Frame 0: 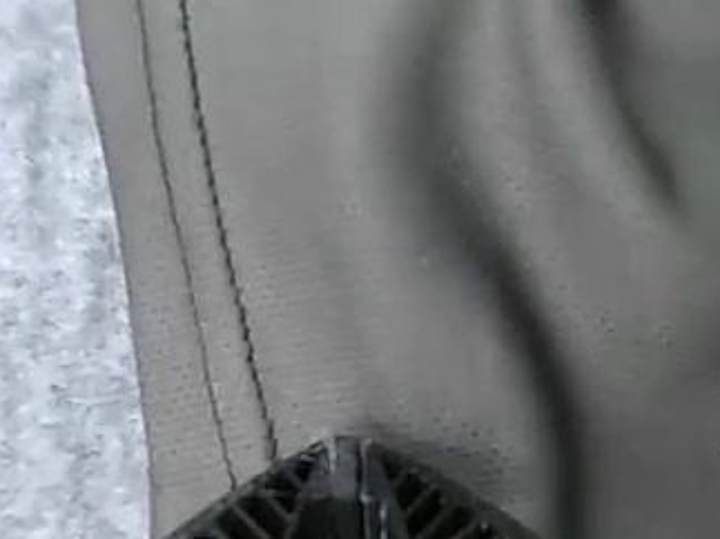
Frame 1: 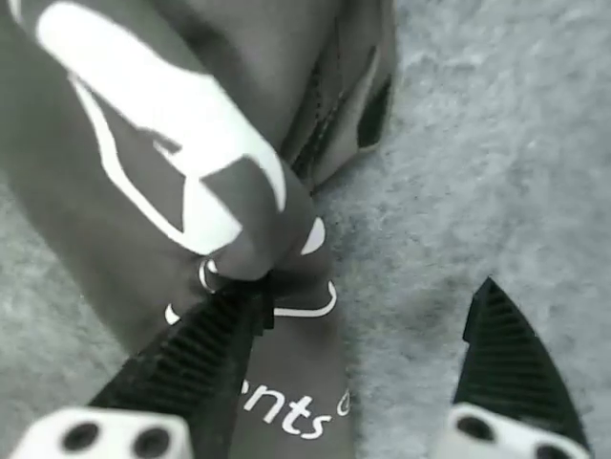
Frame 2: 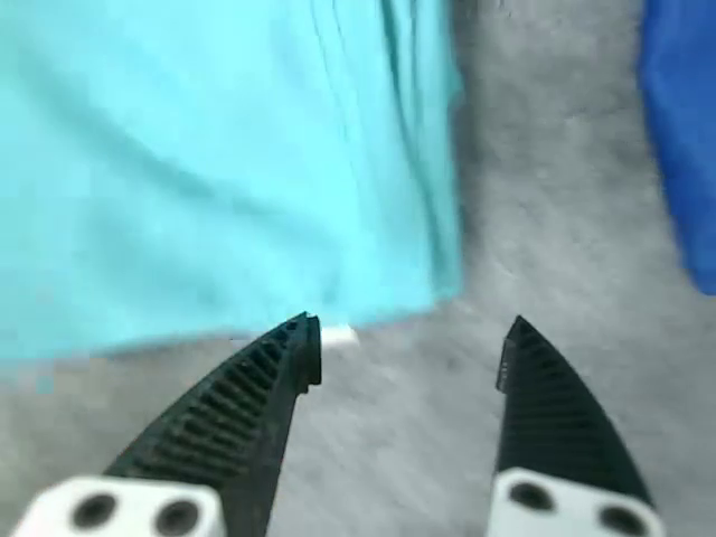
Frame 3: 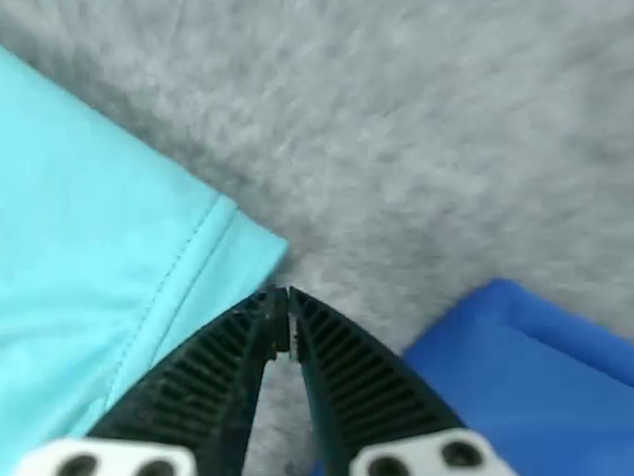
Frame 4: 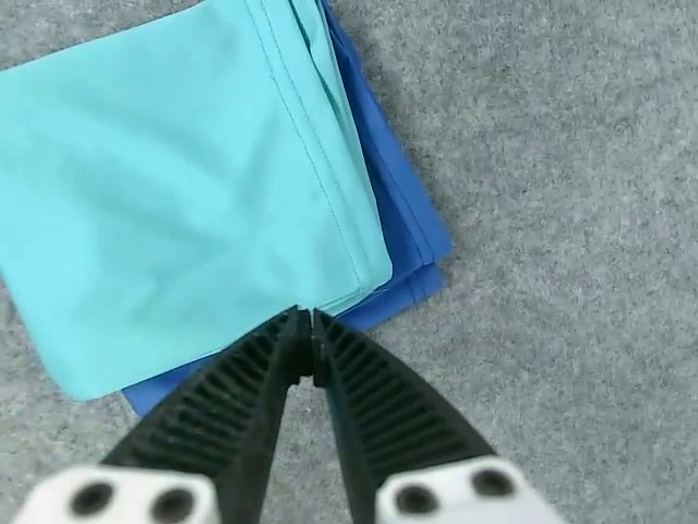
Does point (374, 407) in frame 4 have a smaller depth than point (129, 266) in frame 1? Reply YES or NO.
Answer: YES
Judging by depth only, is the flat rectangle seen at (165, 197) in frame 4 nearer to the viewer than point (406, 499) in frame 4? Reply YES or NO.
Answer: NO
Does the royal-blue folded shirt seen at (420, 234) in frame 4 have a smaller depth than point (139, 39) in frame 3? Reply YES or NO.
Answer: NO
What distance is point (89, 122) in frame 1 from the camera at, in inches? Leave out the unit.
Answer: 4.3
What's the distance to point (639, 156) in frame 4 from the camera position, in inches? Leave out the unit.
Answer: 10.9
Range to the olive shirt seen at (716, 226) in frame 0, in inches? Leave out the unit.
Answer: 5.3
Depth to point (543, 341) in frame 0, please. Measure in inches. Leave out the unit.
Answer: 5.4
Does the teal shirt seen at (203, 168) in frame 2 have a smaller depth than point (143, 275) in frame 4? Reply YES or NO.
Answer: YES
